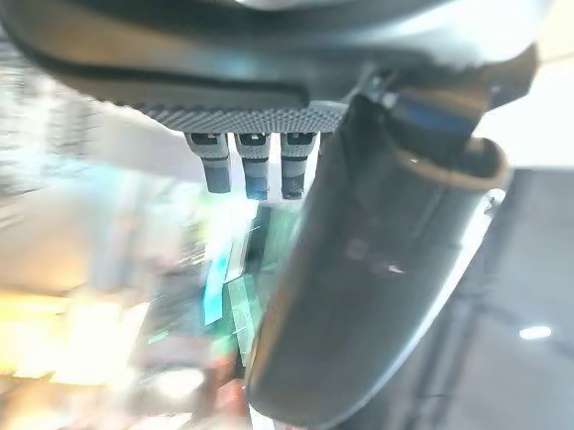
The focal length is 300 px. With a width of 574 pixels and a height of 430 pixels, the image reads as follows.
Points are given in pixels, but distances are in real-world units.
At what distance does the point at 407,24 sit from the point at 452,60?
0.011 m

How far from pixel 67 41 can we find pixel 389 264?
6.7 centimetres

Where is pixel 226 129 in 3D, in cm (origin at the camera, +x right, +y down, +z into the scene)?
(-1.7, -2.4, 8.5)

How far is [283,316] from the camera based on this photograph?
7.6 centimetres

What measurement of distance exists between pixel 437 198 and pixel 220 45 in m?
0.044

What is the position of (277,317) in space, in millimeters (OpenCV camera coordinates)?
(-3, 27, 79)

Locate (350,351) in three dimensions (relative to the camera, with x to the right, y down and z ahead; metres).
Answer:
(0.015, 0.034, 0.073)

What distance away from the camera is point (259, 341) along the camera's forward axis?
8.9 cm

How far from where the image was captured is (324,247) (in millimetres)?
64

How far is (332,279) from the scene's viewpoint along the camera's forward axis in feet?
0.214

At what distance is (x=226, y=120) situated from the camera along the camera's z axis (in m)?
0.075

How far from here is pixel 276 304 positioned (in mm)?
80

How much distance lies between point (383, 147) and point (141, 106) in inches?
2.00

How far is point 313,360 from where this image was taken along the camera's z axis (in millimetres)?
78

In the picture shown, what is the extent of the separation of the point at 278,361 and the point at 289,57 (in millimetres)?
74

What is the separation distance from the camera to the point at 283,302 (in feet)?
0.249

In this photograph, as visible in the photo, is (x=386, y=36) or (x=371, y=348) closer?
(x=386, y=36)

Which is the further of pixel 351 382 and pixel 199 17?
pixel 351 382

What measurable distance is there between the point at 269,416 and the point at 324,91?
3.95 inches

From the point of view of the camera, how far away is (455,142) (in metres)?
0.053

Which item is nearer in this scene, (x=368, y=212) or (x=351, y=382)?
(x=368, y=212)
